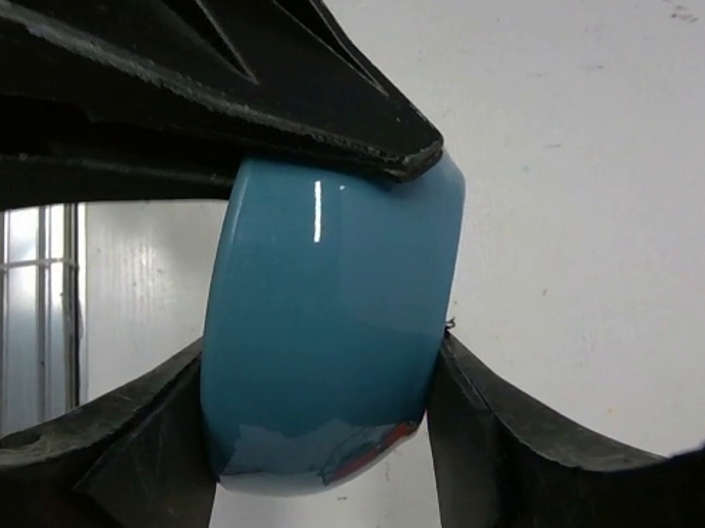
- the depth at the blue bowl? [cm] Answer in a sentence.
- The depth is 10.5 cm.
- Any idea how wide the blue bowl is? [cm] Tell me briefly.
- Probably around 5.0 cm.
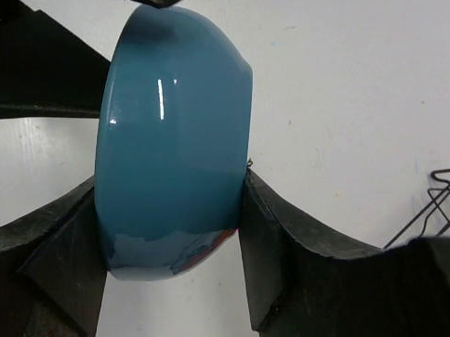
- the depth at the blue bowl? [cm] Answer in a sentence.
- The depth is 10.6 cm.
